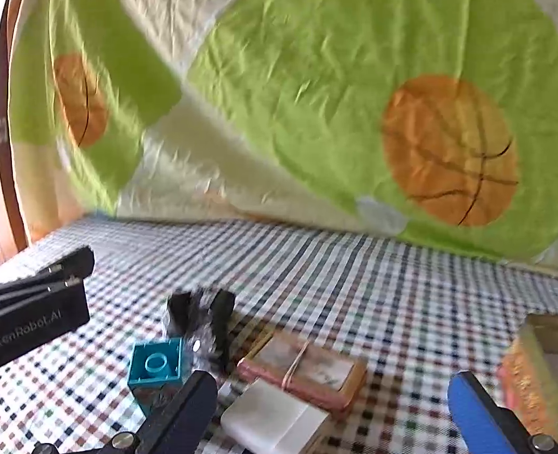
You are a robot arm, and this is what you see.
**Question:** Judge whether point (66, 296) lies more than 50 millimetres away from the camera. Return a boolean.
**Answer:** True

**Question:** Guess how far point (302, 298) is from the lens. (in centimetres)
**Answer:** Around 27.6 centimetres

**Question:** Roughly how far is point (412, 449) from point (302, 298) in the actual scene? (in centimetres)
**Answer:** Around 16.2 centimetres

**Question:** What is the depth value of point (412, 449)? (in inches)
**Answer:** Around 5.3 inches

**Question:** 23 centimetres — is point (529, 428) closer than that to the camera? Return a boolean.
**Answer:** True

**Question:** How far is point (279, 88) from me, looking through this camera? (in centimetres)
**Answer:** Around 32.3 centimetres

